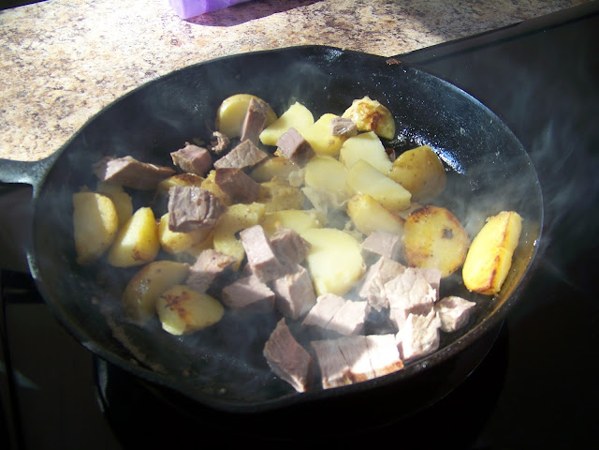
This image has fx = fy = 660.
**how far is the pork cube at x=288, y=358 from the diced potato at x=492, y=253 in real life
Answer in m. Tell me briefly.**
Somewhere around 0.130 meters.

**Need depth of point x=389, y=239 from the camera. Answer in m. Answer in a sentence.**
It's 0.385 meters away.

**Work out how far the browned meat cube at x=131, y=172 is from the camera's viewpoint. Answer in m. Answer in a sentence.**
Its depth is about 0.404 meters.

